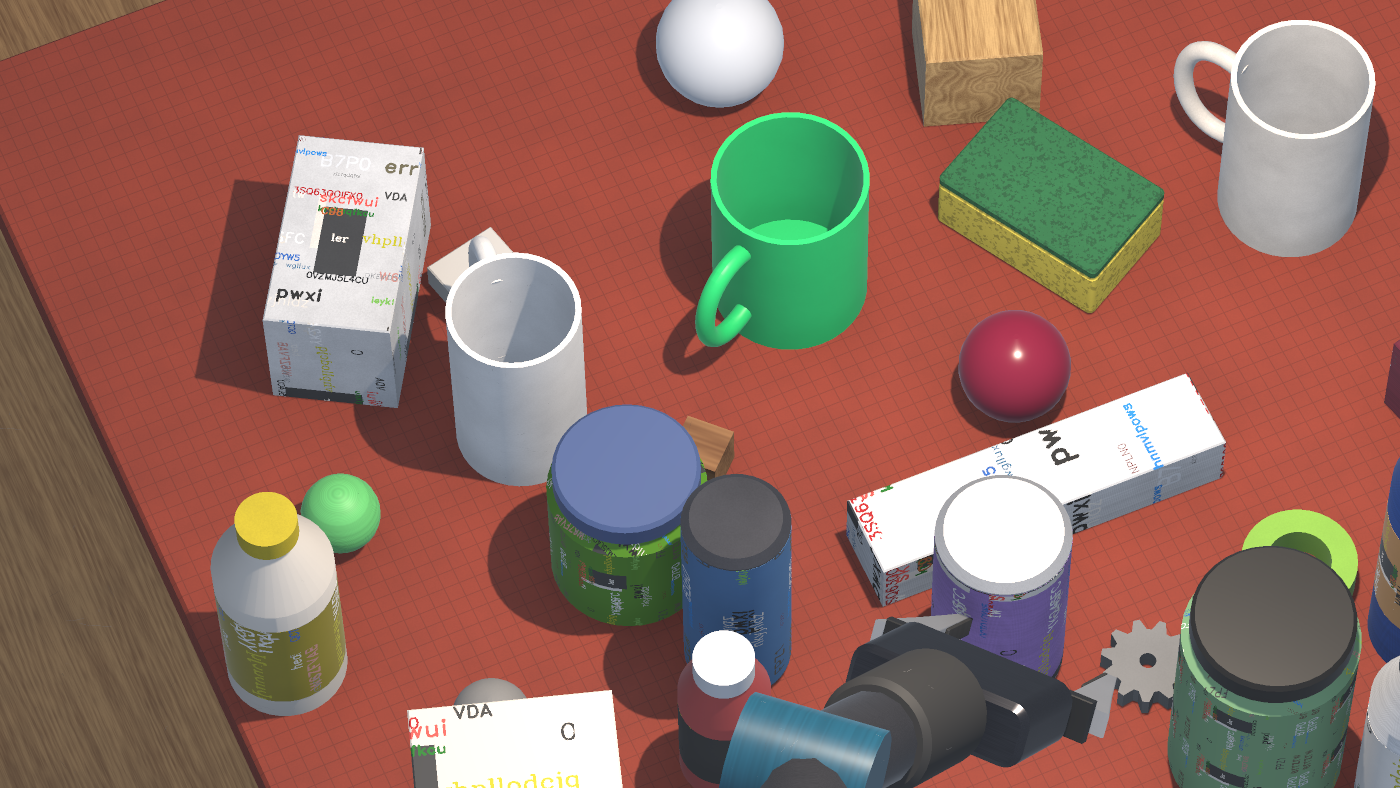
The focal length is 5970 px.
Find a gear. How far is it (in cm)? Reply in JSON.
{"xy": [1140, 654], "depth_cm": 294.2}
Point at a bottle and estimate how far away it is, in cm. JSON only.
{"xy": [279, 608], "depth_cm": 285.6}
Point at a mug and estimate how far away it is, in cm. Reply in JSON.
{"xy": [514, 362], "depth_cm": 302.9}
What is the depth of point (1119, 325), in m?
3.055
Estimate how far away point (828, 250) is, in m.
2.978
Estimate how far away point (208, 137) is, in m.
3.121
